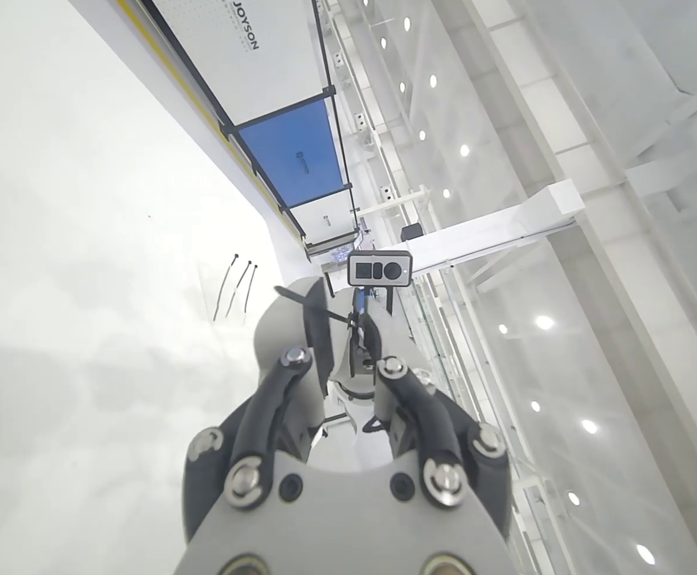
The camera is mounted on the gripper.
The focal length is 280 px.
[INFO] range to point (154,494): 19.1 centimetres.
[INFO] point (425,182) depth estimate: 505.8 centimetres.
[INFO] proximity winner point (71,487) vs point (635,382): Point (71,487).
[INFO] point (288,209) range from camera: 341.0 centimetres.
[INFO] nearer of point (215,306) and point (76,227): Point (76,227).
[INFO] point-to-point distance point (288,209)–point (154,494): 347.2 centimetres.
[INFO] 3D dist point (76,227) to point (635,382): 404.7 centimetres.
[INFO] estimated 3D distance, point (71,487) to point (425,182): 556.9 centimetres.
